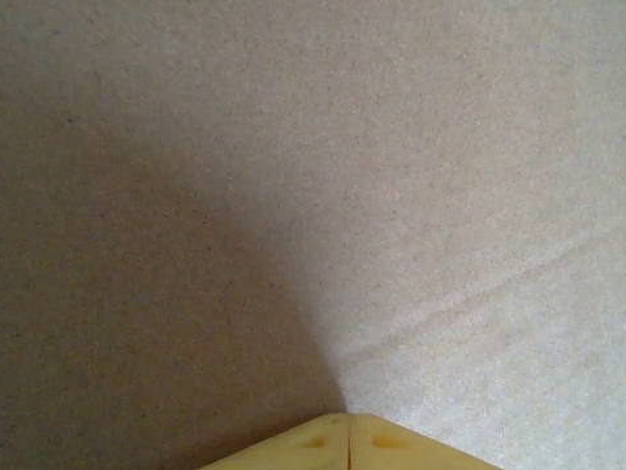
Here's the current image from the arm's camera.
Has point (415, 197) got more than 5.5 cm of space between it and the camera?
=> yes
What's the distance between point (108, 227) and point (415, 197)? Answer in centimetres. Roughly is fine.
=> 6 cm
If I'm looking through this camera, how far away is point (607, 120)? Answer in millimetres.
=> 129 mm
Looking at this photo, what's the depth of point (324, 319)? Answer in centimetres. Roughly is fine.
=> 9 cm
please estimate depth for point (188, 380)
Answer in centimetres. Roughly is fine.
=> 8 cm
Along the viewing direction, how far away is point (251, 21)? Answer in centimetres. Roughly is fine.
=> 8 cm
